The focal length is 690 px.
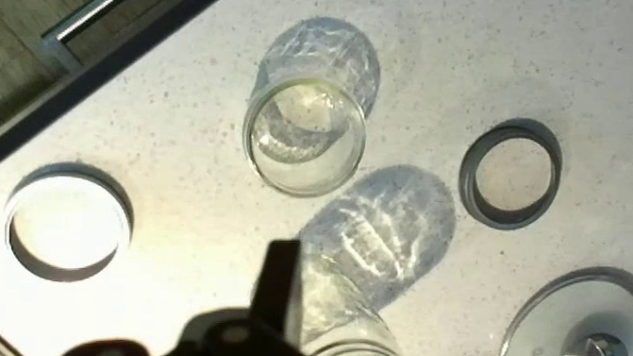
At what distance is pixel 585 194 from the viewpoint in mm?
602

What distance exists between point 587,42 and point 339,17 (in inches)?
8.39

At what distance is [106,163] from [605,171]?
1.369 ft

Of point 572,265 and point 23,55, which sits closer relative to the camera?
point 572,265

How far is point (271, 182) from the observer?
53.1 cm

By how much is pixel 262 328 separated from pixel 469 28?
0.464 meters

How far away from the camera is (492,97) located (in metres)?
0.559

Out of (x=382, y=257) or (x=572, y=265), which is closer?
(x=382, y=257)

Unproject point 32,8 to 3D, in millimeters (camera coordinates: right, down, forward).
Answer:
(-506, -302, 1281)

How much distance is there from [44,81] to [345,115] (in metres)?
0.960

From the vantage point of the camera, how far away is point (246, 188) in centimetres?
53.1

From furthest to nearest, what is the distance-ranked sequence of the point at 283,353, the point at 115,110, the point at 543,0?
the point at 543,0
the point at 115,110
the point at 283,353

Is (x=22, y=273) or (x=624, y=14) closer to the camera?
(x=22, y=273)

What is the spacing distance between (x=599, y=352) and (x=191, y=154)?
0.411 metres

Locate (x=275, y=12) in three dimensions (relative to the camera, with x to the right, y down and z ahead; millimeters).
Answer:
(-29, -119, 504)

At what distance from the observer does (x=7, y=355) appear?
20.05 inches

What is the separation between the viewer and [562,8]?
1.813ft

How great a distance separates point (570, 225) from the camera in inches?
23.89

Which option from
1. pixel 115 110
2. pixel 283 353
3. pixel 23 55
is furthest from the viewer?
pixel 23 55

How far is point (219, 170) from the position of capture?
1.716 feet

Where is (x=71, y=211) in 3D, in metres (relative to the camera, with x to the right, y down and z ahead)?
(-0.174, 0.024, 0.504)

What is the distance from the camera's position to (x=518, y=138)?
566mm

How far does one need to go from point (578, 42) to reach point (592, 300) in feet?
0.778
